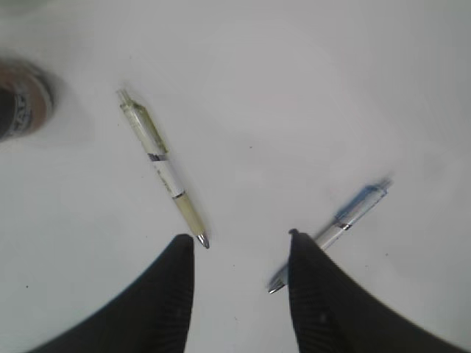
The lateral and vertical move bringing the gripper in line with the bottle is 13.3 cm left and 3.5 cm up.
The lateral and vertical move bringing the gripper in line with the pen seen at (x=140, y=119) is 7.8 cm left and 0.4 cm up.
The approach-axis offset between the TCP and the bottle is 12.5 cm.
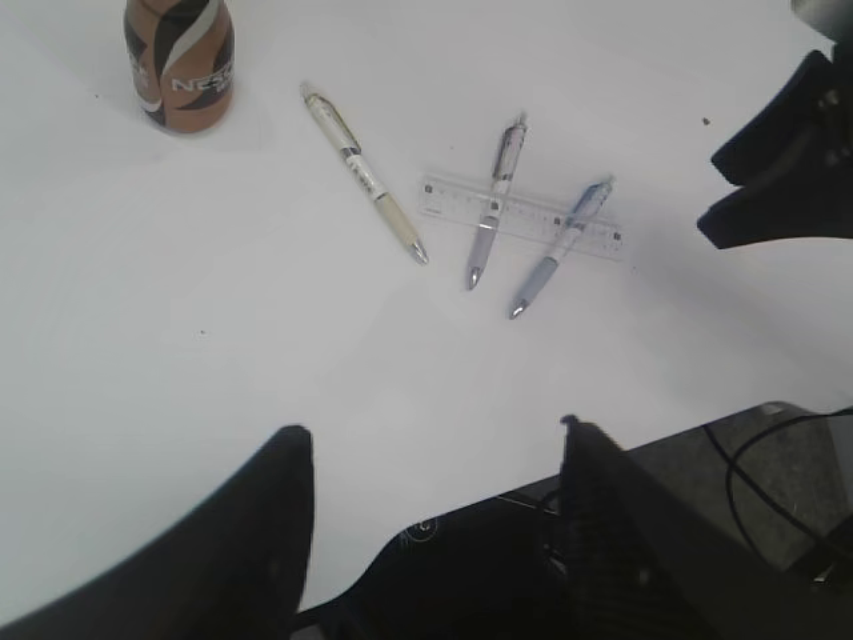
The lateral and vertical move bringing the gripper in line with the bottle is 13.0 cm left and 7.5 cm up.
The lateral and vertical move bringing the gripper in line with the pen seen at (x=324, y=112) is 7.5 cm left and 3.0 cm up.
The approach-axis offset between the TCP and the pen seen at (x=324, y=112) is 36.3 cm.
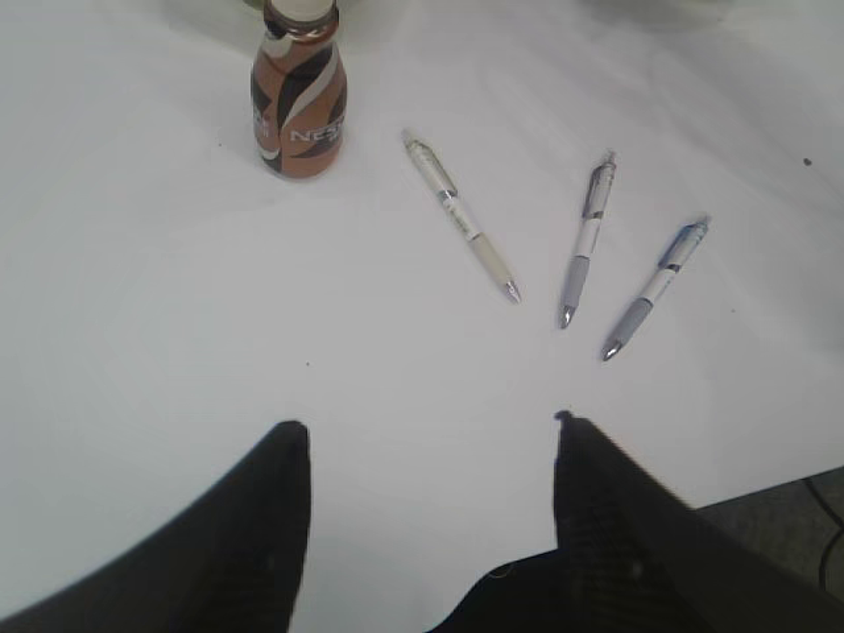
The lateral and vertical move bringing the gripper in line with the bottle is 7.1 cm left and 5.9 cm up.
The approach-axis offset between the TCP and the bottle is 26.4 cm.
